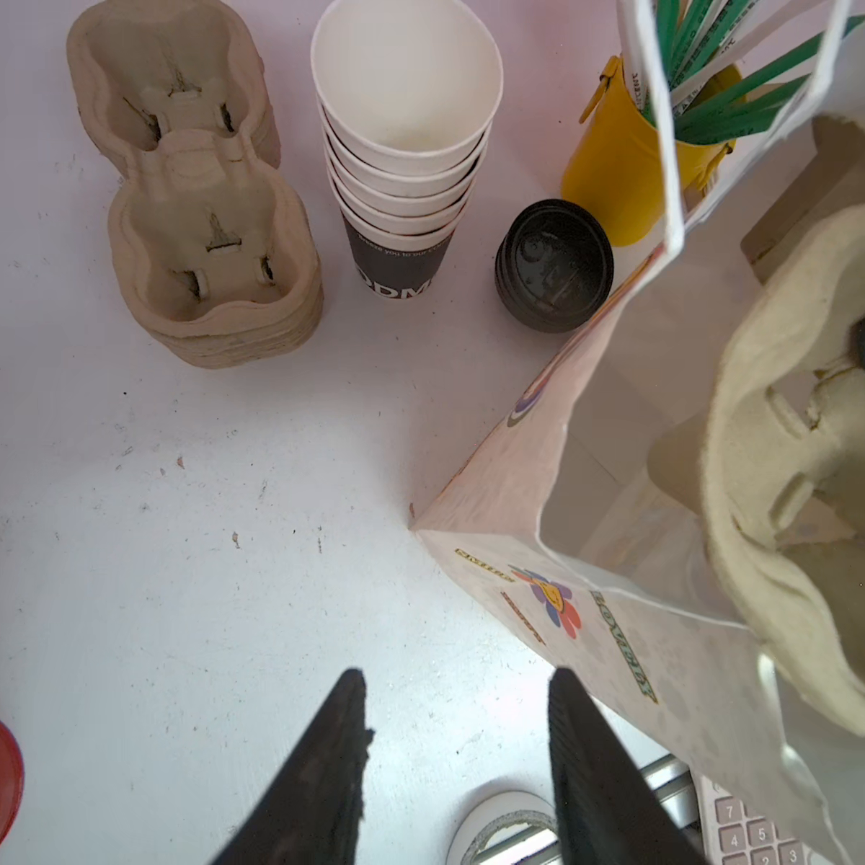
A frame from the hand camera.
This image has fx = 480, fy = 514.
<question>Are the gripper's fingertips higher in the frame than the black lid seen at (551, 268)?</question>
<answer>No.</answer>
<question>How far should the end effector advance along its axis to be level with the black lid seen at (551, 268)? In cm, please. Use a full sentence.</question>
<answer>Along where the gripper points, the separation between its tips and the black lid seen at (551, 268) is 32.4 centimeters.</answer>
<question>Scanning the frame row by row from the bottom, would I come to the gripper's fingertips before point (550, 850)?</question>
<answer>No.</answer>
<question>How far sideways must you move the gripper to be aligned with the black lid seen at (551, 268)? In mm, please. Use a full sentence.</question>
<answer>Compared with the fingertips, the black lid seen at (551, 268) sits off to the side by 75 millimeters to the right.</answer>
